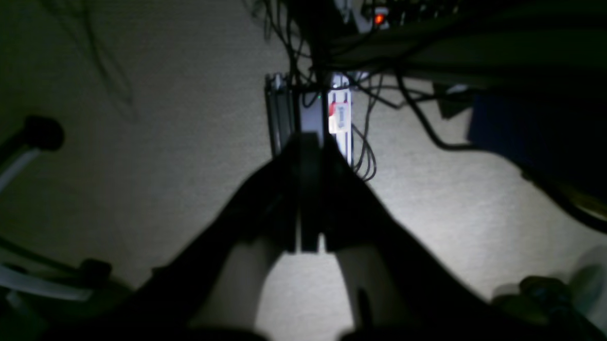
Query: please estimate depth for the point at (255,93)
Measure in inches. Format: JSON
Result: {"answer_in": 29.1}
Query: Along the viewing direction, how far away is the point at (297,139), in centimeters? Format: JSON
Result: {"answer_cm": 10.2}
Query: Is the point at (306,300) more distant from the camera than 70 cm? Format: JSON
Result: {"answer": true}
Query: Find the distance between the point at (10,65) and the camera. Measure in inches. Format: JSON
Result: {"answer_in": 25.8}
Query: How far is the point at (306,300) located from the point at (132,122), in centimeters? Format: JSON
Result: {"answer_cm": 78.9}
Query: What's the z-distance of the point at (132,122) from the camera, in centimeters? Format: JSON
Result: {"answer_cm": 72.7}
